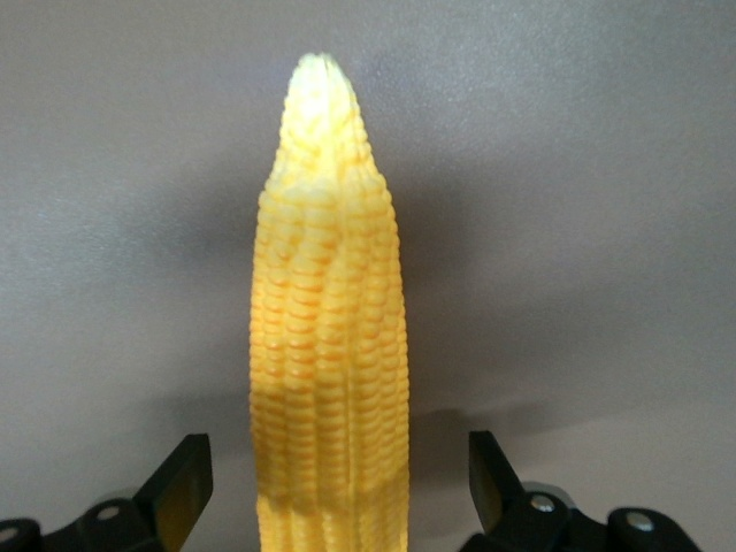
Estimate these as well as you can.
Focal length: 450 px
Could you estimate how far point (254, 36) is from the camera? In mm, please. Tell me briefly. Close to 130mm.
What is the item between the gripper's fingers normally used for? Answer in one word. Eating
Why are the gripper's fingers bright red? They aren't red; they're black.
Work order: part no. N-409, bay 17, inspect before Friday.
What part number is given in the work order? N-409
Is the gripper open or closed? The gripper is open.
